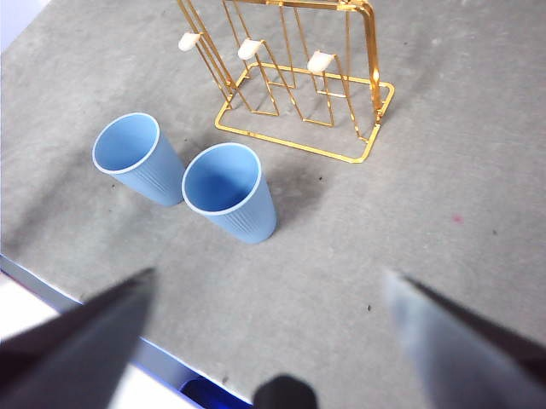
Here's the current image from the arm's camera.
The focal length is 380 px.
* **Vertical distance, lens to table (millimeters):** 403
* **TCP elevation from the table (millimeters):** 283
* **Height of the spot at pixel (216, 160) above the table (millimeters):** 84
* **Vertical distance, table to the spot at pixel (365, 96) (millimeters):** 0
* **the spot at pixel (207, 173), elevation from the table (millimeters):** 78
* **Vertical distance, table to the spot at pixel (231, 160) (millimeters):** 79
